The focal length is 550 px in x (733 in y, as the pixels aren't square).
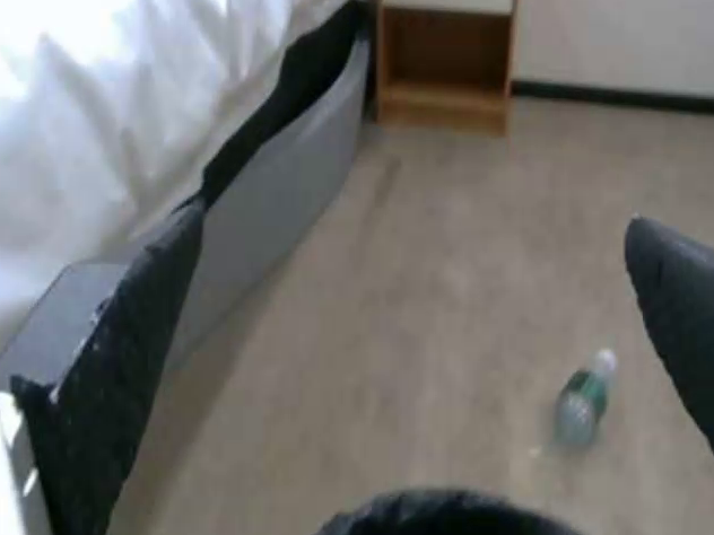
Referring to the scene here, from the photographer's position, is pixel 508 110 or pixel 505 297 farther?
pixel 508 110

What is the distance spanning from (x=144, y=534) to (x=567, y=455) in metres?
0.574

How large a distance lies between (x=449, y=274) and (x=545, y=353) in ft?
0.792

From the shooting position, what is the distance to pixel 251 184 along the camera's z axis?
0.990 meters

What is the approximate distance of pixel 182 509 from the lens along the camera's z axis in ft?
2.389

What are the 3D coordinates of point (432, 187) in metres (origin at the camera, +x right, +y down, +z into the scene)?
(0.191, -0.151, 1.385)

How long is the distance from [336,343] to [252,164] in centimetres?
28.7

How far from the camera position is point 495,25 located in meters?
1.691

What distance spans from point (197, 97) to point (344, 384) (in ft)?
1.335

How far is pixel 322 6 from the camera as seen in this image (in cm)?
117.6

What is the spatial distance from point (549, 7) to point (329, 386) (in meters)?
1.348

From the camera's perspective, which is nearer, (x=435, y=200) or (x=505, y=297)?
(x=505, y=297)

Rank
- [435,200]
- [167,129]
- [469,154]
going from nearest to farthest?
[167,129] < [435,200] < [469,154]

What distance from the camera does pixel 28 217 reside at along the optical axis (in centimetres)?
44.4

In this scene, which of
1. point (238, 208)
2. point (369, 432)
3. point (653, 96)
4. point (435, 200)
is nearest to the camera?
point (369, 432)

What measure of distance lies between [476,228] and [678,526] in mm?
642

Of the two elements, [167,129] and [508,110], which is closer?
[167,129]

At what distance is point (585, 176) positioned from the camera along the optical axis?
1.424 metres

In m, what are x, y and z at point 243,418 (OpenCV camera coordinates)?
(-0.170, 0.169, 0.843)

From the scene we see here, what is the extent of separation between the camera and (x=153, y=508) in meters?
0.728

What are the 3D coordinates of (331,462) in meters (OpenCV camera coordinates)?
(-0.035, 0.204, 0.784)

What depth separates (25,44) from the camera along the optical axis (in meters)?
0.434

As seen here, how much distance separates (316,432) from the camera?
0.821m
